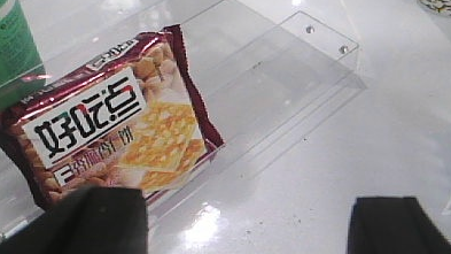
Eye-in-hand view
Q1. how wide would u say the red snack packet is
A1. 136 mm

